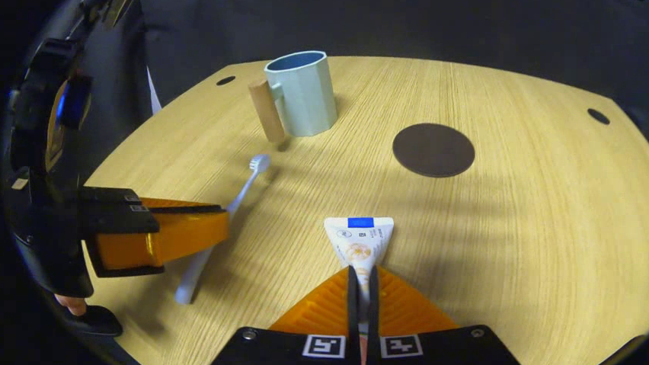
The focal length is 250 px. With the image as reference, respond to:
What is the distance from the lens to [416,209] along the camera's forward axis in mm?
182

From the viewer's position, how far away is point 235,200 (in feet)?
0.678

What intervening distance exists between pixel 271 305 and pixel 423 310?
0.107 meters

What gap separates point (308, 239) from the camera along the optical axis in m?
0.184

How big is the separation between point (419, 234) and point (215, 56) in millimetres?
766

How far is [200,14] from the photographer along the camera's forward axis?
471 mm

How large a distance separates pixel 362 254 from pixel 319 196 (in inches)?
3.22

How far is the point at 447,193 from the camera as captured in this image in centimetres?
18.5

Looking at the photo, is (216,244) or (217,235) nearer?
(217,235)

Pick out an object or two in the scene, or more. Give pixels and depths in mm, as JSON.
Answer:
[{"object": "coaster", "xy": [433, 149], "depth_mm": 224}]

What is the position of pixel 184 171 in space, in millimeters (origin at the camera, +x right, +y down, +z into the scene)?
(-189, -13, 288)

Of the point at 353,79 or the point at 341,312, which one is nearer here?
the point at 341,312

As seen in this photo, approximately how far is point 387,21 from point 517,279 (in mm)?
508

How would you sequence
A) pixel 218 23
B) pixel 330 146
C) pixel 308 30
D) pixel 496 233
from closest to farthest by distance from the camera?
pixel 496 233
pixel 330 146
pixel 308 30
pixel 218 23

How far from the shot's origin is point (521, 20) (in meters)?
0.222

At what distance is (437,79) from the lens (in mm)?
339

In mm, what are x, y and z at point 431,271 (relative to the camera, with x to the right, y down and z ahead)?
(70, 70, 144)

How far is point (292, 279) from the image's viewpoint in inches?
6.40
